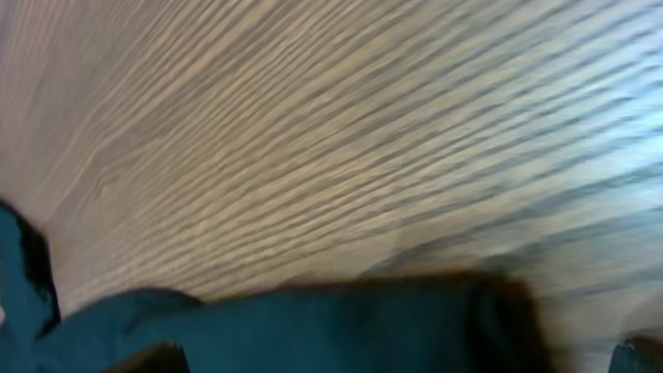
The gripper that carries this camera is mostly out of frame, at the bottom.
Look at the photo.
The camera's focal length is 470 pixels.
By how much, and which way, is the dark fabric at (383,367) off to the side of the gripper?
Left 4 millimeters

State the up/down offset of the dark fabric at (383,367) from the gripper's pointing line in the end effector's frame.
Down 27 millimeters

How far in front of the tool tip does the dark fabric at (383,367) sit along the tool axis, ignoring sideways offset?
Roughly 26 millimeters

